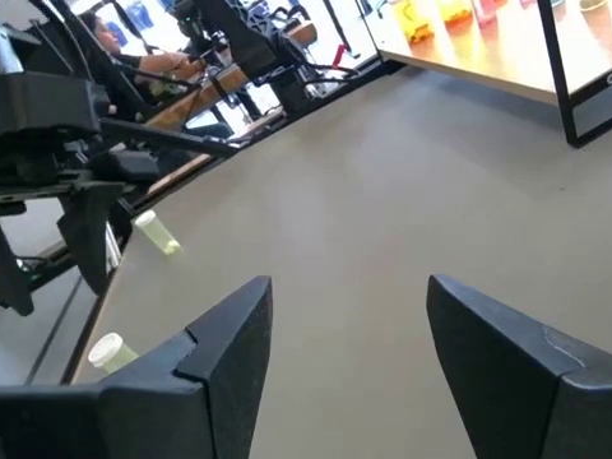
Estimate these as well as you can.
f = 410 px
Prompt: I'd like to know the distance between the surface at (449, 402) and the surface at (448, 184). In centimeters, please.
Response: about 19.8cm

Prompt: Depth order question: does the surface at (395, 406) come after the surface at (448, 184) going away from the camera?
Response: no

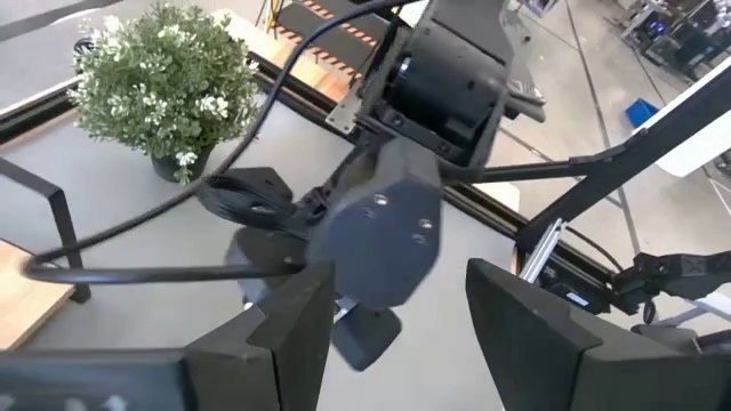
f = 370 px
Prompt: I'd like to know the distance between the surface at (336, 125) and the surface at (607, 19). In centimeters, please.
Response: about 672.9cm

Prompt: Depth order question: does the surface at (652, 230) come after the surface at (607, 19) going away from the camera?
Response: no

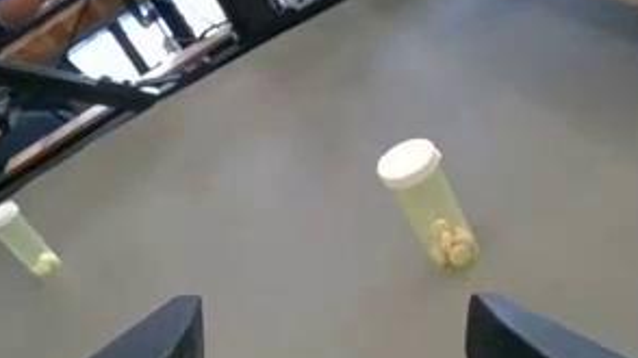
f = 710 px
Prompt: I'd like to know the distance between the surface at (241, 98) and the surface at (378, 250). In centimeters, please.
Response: about 29.0cm

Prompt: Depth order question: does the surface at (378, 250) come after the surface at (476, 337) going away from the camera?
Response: yes

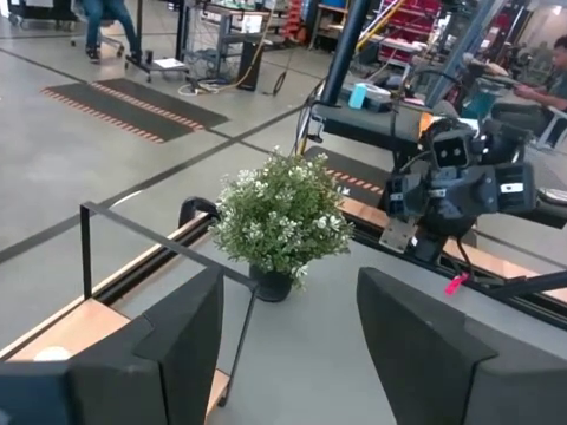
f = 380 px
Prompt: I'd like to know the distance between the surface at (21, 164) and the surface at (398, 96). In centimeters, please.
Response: about 224.2cm

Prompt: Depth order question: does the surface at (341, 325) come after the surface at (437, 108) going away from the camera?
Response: no

